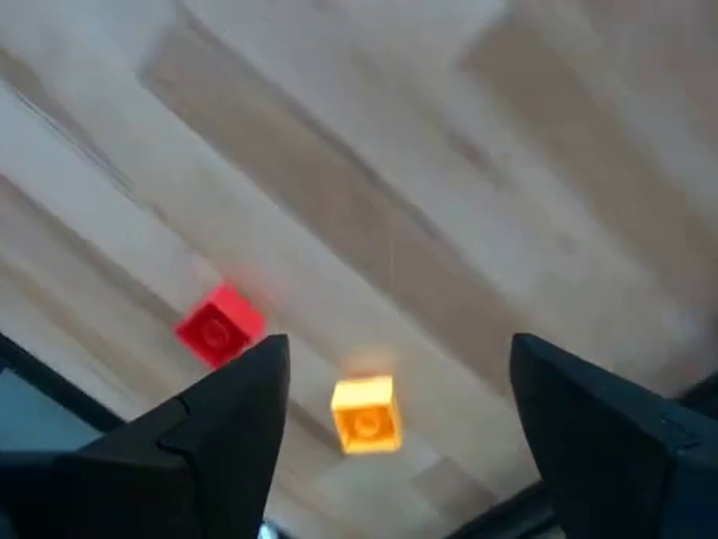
**Question:** If you cropped rows off the top of the photo one at a time, which of the red block at (x=220, y=325) or the yellow-orange block at (x=365, y=412) would disappear first?
**Answer:** the red block

**Question:** If someone behind the camera can't find the yellow-orange block at (x=365, y=412), should I say check to the right or left of the red block at (x=220, y=325)?
**Answer:** right

**Question:** Suppose the red block at (x=220, y=325) and the yellow-orange block at (x=365, y=412) swapped positions. From the camera's view, which side of the yellow-orange block at (x=365, y=412) would the red block at (x=220, y=325) sit on, right or left?
**Answer:** right

